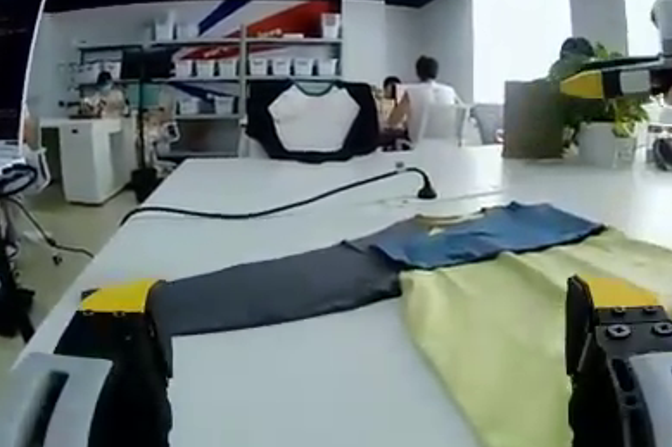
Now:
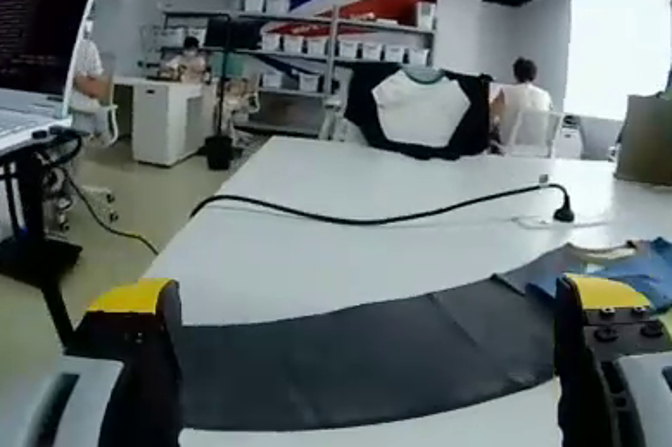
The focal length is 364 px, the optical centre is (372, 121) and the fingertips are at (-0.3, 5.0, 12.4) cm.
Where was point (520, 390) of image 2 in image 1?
[341, 311]
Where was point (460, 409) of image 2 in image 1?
[294, 323]
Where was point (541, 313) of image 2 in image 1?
[375, 263]
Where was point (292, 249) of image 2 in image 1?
[194, 240]
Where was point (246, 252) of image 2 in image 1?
[161, 244]
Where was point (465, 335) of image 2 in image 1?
[307, 281]
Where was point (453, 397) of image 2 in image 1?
[287, 316]
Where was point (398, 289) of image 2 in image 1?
[266, 255]
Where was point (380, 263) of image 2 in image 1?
[259, 242]
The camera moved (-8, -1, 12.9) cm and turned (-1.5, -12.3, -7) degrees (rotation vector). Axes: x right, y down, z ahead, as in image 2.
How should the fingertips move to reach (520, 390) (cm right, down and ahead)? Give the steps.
In image 1: (341, 311)
Lens distortion: too large to triangulate
Estimated depth: about 17.2 cm
Right of the camera: about 9.6 cm
Down from the camera: about 17.4 cm
From the fingertips = (right, down, depth) - fingertips = (9.6, 17.4, 17.2) - (-0.3, 5.0, 12.4) = (9.9, 12.4, 4.8) cm
Between the fingers? no
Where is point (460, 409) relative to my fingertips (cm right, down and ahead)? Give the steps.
In image 1: (294, 323)
Lens distortion: too large to triangulate
Estimated depth: about 16.0 cm
Right of the camera: about 5.2 cm
Down from the camera: about 17.1 cm
From the fingertips = (right, down, depth) - fingertips = (5.2, 17.1, 16.0) - (-0.3, 5.0, 12.4) = (5.5, 12.1, 3.6) cm
Between the fingers? no
